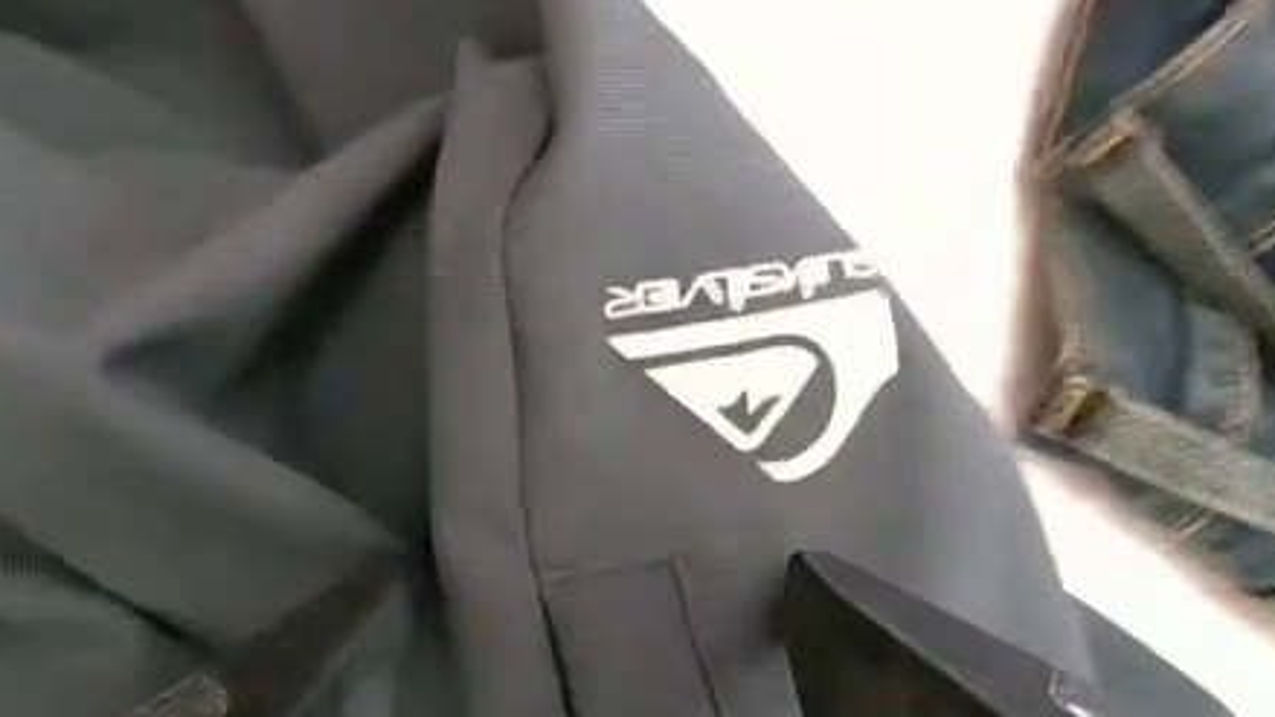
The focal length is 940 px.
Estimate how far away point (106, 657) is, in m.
0.12
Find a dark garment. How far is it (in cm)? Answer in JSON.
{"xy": [146, 291], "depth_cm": 11.6}
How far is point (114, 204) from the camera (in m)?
0.13
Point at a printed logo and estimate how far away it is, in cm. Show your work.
Position in the image: (779, 364)
Edges: (742, 269), (772, 478)
Size in pixels = √((772 - 742)² + (478 - 269)²) = 211 px
Real size ≈ 2.5 cm
Depth = focal length × real size / size in pixels = 940 × 2.5 / 211 = 11.1 cm
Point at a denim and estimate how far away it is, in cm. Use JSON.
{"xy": [1238, 227], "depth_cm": 18.7}
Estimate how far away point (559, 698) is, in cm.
10.5
